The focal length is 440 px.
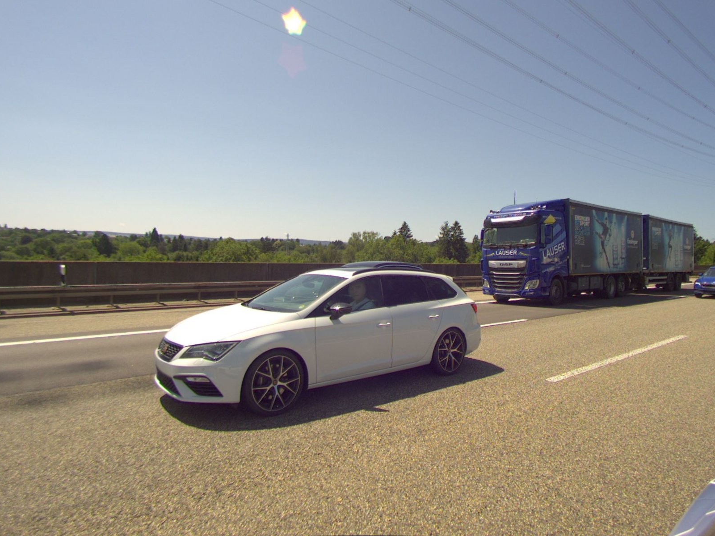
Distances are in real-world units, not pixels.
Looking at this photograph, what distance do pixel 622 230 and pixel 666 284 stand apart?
303 inches

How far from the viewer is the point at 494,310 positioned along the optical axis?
553 inches

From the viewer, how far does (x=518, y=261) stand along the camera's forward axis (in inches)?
622

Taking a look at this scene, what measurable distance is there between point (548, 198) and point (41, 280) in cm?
1705

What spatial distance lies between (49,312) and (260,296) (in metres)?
9.51

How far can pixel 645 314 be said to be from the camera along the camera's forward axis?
1307cm

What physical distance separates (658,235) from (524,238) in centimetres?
1171

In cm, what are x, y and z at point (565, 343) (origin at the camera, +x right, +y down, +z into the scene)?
(395, 137, 833)

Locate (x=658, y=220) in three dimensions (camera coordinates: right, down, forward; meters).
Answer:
(15.63, -2.37, 22.61)

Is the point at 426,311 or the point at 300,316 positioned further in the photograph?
the point at 426,311

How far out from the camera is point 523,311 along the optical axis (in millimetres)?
13680

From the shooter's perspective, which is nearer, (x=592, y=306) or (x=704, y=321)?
(x=704, y=321)

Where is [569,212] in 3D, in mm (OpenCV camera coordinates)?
(8133, -2031, 16771)

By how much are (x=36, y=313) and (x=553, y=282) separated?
634 inches

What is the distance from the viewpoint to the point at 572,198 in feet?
54.9

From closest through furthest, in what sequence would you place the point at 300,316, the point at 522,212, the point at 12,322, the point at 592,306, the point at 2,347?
the point at 300,316, the point at 2,347, the point at 12,322, the point at 592,306, the point at 522,212

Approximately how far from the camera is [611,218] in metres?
18.9

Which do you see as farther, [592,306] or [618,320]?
[592,306]

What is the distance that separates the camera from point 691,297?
19.2 m

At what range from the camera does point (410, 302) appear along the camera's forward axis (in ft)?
18.3

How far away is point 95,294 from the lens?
521 inches

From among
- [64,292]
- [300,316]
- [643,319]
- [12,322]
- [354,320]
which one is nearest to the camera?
[300,316]

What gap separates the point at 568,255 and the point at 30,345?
1636 centimetres
